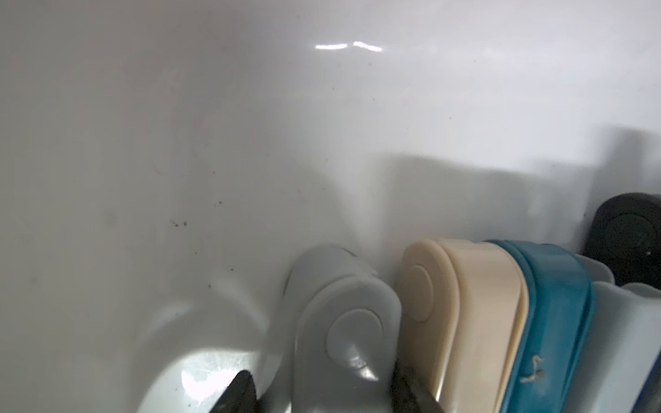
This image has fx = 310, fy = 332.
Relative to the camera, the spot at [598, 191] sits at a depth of 4.8 inches.
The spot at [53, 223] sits 3.2 inches from the camera.
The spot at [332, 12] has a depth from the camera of 3.1 inches.
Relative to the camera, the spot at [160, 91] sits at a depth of 3.1 inches.
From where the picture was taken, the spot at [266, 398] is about 3.2 inches away.
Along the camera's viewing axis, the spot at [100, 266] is 3.4 inches out.
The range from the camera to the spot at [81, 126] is 3.1 inches.
